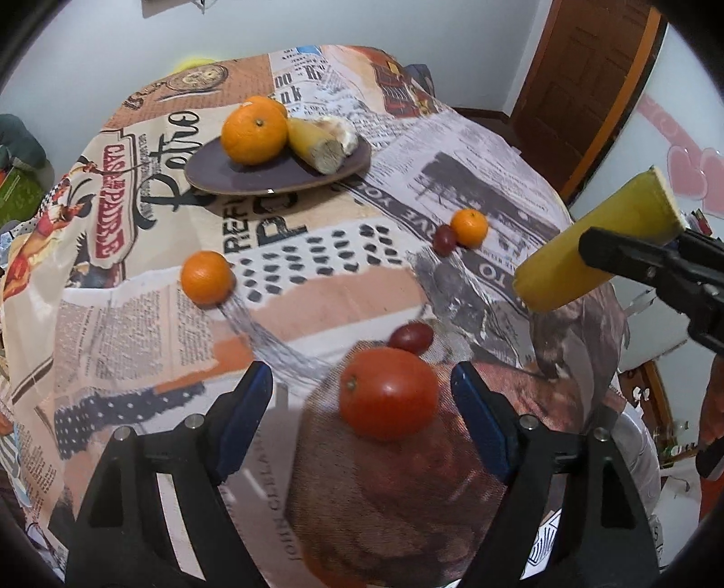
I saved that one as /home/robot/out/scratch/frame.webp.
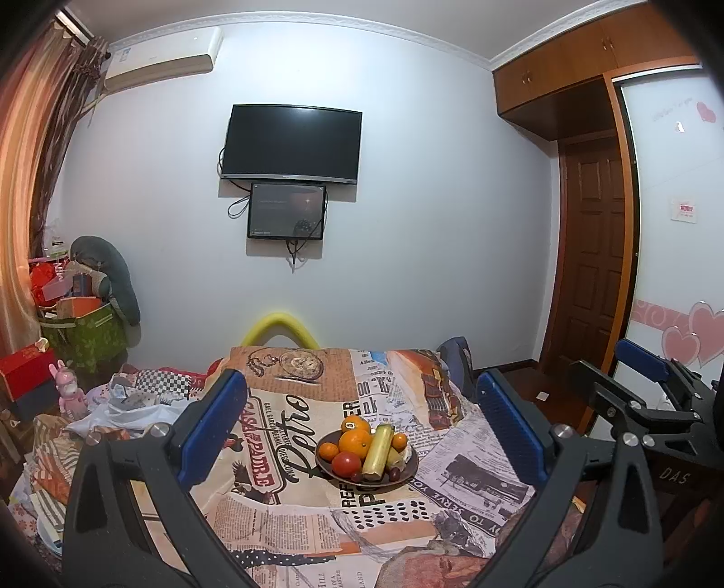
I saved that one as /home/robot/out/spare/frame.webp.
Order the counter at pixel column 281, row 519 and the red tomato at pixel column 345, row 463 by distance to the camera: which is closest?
The counter

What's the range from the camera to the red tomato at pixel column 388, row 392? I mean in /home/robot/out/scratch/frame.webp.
11.3 cm

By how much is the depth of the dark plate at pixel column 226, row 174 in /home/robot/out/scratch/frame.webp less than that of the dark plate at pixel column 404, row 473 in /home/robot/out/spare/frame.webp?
18.1 cm

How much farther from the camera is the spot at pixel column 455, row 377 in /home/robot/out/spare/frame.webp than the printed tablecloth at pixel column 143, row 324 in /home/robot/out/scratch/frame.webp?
141.1 cm

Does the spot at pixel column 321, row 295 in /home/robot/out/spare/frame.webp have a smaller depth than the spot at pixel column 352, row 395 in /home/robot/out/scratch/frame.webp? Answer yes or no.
No

